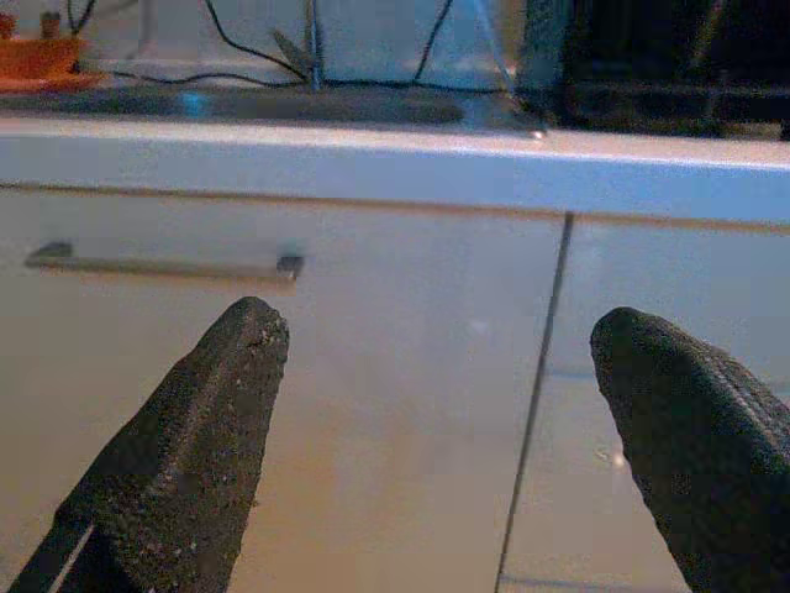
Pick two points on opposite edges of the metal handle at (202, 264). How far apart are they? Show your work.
True size ~ 21.1 cm
Endpoints: (31, 254), (301, 270)
Apparent size = sqrt((301 - 31)**2 + (270 - 254)**2) = 270 px
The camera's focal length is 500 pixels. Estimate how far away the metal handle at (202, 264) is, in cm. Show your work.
Distance from the camera = focal length * true size / apparent size = 500 * 21.1 / 270 = 39.1 cm
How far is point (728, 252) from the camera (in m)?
0.34
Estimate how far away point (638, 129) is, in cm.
43.5
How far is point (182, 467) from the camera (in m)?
0.06
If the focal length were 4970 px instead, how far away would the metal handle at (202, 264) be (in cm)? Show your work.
Distance from the camera = focal length * true size / apparent size = 4970 * 21.1 / 270 = 388.4 cm
